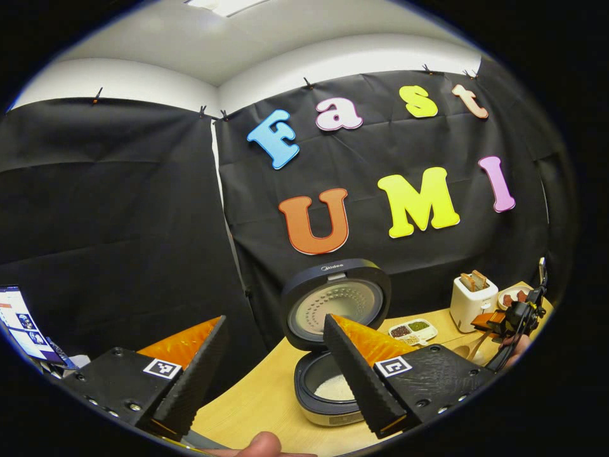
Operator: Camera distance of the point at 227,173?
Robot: 39.4 in
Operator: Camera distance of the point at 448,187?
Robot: 27.6 in
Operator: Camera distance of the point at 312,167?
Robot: 35.8 in
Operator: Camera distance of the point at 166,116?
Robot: 28.2 in
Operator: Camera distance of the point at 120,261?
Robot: 19.6 in
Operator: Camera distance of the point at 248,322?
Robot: 37.2 in
